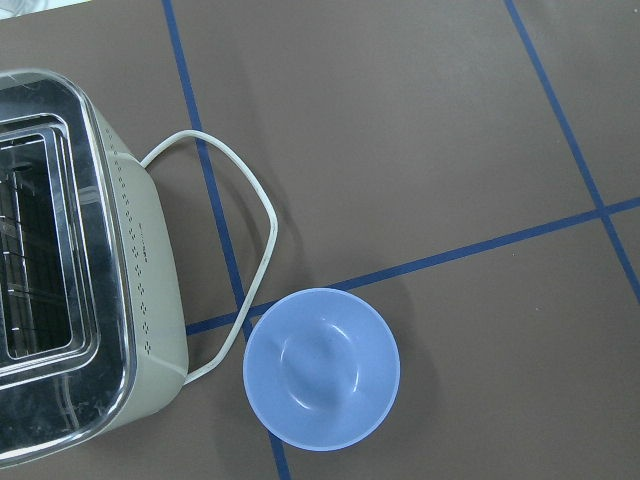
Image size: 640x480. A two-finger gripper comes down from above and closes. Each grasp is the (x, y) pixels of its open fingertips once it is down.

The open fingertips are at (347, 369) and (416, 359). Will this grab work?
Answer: Yes

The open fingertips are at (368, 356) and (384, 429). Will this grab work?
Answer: No

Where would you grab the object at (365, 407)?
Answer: [[327, 352], [361, 292]]

